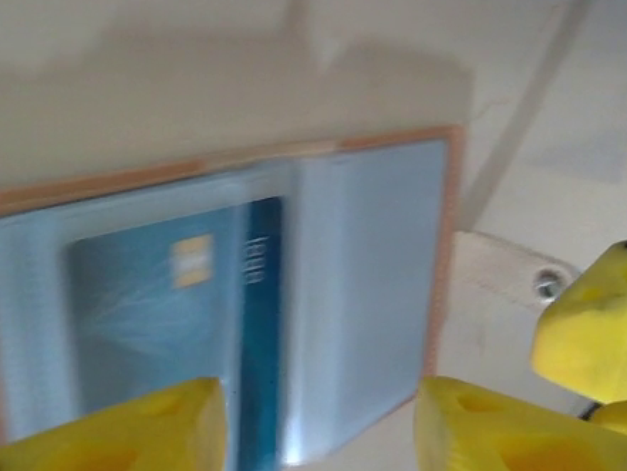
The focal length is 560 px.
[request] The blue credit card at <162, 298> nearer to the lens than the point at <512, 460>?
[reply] no
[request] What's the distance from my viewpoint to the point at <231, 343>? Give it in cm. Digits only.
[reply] 13.9
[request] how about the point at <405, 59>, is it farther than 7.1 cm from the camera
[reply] yes
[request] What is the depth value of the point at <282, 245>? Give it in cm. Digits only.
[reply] 14.1
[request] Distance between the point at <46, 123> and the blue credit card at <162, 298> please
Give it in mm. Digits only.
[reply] 43
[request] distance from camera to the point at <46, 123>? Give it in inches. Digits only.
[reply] 4.1
